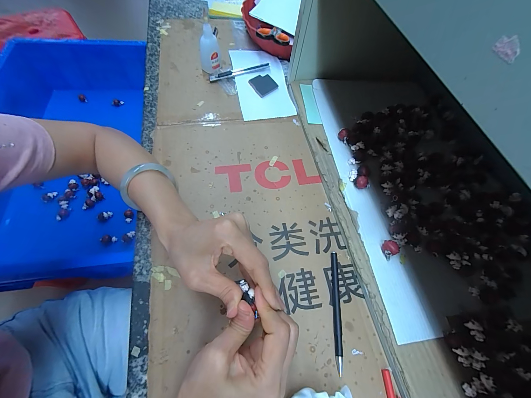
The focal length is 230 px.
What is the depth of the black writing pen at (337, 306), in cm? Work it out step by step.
Edges: (332, 251), (340, 377)
Actual span parallel to the image plane ≈ 15.8 cm
Apparent span = √((340 - 332)² + (377 - 251)²) = 126 px
Depth = focal length × actual span / apparent span = 230 × 15.8 / 126 = 28.8 cm
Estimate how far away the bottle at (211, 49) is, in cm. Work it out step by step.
Edges: (206, 17), (209, 74)
Actual span parallel to the image plane ≈ 11.1 cm
Apparent span = √((209 - 206)² + (74 - 17)²) = 57 px
Depth = focal length × actual span / apparent span = 230 × 11.1 / 57 = 44.8 cm
